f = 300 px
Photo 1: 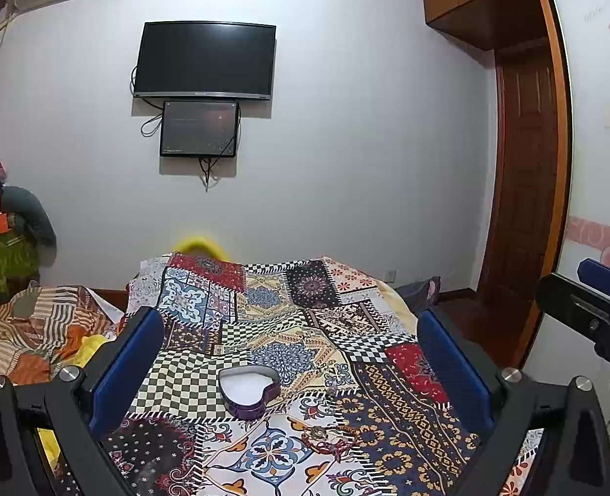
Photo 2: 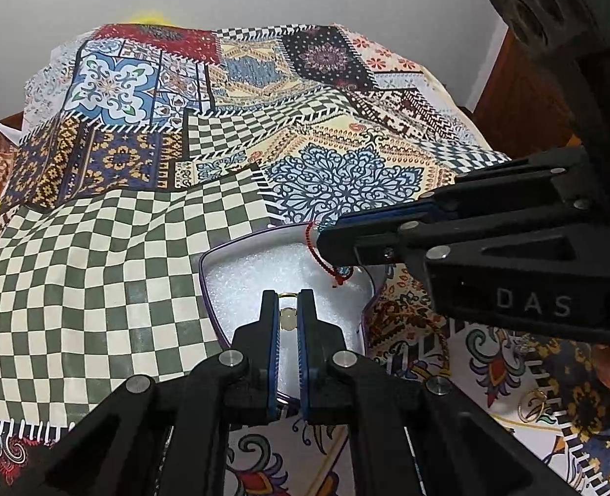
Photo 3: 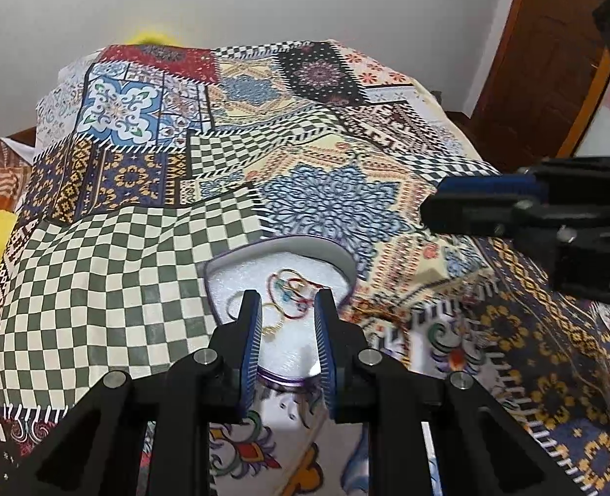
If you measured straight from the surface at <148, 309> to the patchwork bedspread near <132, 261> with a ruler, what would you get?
approximately 0.05 meters
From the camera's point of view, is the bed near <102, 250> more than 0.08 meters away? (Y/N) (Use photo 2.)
Y
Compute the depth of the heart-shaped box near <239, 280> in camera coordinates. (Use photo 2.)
approximately 0.16 meters
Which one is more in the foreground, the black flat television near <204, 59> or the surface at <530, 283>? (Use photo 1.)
the black flat television near <204, 59>
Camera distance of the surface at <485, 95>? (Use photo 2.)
approximately 1.65 meters
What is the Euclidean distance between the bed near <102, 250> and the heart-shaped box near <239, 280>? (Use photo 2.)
approximately 0.10 meters
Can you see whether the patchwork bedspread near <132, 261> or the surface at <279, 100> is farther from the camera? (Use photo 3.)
the surface at <279, 100>
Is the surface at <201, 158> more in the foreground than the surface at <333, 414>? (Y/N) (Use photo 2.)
N
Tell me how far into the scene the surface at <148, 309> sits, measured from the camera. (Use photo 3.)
approximately 0.19 meters
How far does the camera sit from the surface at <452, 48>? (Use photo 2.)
approximately 1.40 meters
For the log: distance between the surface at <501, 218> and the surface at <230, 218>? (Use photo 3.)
approximately 0.20 meters
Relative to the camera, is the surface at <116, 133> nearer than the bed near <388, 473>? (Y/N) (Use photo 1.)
N
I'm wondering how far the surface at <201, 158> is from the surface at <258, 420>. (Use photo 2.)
approximately 0.28 meters
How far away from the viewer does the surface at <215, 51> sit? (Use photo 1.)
approximately 1.27 meters
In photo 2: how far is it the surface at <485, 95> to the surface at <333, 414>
approximately 2.30 meters
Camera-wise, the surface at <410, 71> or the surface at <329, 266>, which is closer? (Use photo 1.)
the surface at <329, 266>
